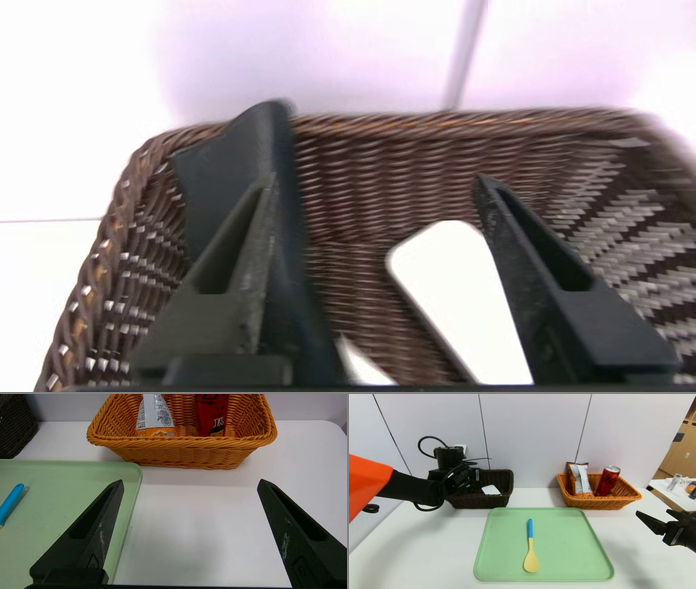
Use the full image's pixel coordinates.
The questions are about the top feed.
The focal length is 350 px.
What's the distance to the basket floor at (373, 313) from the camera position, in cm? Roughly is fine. 23 cm
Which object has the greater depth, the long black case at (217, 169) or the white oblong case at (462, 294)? The white oblong case
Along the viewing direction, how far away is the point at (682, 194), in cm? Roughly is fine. 17 cm
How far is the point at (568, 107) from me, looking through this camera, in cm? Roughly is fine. 20 cm
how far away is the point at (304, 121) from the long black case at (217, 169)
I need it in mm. 59 mm
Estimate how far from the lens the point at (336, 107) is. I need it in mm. 199 mm
